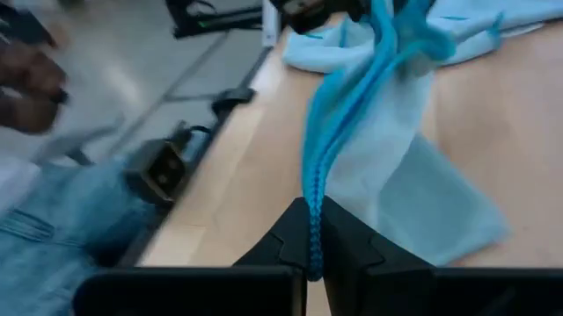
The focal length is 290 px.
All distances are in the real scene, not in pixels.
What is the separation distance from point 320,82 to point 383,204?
8.49 inches

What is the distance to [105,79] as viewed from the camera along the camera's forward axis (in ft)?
9.60

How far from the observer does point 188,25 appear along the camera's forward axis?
616mm

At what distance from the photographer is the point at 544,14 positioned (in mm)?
317

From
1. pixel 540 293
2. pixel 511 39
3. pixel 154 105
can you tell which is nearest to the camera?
pixel 540 293

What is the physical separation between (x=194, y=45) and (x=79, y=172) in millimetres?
2707

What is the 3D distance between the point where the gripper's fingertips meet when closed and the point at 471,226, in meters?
0.13

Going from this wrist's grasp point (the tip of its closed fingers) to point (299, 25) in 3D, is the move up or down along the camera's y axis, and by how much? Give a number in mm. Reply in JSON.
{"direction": "up", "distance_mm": 138}

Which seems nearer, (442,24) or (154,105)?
(442,24)

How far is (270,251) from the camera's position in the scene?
0.210 feet

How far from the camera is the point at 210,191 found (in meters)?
0.27

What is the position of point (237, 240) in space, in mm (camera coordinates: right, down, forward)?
(-36, 63, 222)

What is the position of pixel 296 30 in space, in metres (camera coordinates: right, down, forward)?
(0.012, -0.116, 0.256)

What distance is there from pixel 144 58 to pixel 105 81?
1.568 ft

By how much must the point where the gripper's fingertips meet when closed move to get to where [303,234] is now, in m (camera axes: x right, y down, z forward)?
(-0.005, 0.001, -0.036)

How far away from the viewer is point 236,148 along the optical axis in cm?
30.6

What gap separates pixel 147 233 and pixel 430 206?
0.750 feet

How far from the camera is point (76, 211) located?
21.88 inches

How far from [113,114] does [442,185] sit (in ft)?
8.48

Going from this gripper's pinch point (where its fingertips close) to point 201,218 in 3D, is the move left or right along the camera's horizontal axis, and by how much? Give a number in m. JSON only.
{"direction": "left", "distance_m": 0.082}

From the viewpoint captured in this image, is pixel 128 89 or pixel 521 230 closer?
pixel 521 230

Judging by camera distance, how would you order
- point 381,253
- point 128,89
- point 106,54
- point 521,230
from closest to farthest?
1. point 381,253
2. point 521,230
3. point 128,89
4. point 106,54

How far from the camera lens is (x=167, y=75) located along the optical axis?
2574 millimetres

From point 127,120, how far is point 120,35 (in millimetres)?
2494

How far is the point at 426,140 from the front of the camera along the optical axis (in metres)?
0.24

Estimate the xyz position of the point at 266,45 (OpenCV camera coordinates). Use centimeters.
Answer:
(-2.7, -19.4, 48.3)

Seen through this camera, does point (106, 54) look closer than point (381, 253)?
No
